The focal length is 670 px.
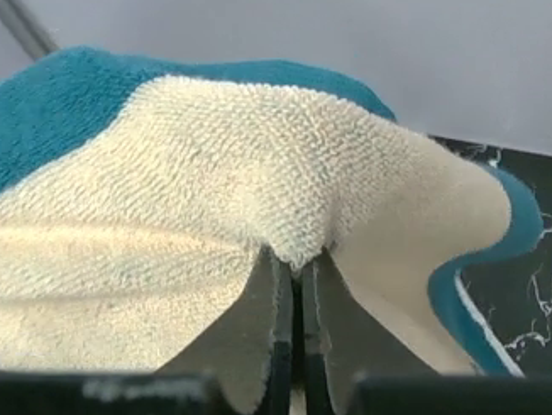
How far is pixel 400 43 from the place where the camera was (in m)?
0.644

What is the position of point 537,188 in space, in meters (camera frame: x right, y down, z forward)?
(0.273, -0.019, 0.680)

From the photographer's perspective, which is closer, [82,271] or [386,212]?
[386,212]

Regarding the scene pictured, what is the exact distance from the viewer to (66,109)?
165 mm

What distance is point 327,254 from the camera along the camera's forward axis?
0.440ft

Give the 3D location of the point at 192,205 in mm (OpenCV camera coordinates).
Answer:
(-20, -1, 157)

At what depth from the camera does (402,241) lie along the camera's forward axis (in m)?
0.159

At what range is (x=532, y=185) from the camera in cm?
68.2

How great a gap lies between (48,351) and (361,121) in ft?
0.360

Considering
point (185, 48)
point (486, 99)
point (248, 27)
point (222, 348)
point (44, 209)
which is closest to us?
point (222, 348)

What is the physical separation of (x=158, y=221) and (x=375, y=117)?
2.26 inches

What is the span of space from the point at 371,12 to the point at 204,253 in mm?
512

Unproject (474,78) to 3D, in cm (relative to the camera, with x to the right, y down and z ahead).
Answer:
(19.8, -12.8, 64.6)

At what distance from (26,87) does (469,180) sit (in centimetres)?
11.5

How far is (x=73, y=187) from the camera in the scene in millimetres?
162

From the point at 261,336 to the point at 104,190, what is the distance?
81 millimetres

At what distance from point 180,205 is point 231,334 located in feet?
0.224

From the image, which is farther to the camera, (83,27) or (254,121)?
(83,27)

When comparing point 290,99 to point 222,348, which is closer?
point 222,348

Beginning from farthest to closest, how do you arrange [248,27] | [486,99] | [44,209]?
[248,27] > [486,99] > [44,209]

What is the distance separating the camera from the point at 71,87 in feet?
0.545

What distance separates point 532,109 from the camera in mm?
648

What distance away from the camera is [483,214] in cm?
16.8
